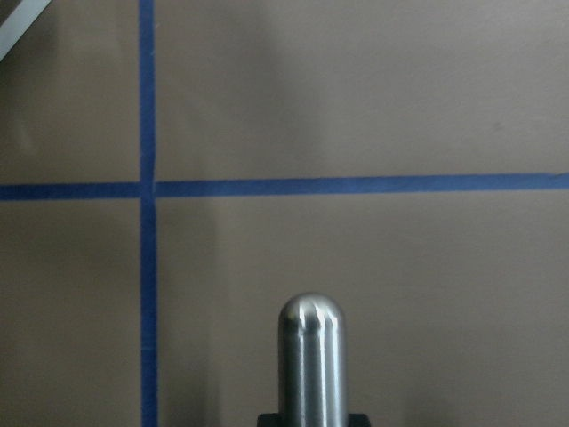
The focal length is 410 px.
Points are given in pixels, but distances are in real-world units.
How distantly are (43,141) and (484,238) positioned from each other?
0.873 feet

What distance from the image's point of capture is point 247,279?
0.237m

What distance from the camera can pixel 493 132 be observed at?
0.237m

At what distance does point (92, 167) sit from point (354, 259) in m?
0.164

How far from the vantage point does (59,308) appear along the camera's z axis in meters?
0.243

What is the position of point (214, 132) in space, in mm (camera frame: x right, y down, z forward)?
(-42, -49, 245)

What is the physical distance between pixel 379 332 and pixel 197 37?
0.203 meters

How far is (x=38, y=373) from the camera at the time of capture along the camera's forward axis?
0.791 ft

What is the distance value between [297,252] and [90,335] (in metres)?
0.130

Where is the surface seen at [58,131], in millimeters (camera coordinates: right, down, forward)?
(-137, -51, 249)

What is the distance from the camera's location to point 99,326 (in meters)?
0.241

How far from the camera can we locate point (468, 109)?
0.239 m

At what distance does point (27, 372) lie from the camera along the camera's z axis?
242 mm

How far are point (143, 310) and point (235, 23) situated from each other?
7.01 inches

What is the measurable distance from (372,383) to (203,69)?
20.7 centimetres

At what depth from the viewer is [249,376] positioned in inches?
9.15

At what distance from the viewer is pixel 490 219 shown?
234 mm

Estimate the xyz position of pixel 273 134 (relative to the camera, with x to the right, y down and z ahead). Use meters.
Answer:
(-0.007, -0.048, 0.243)
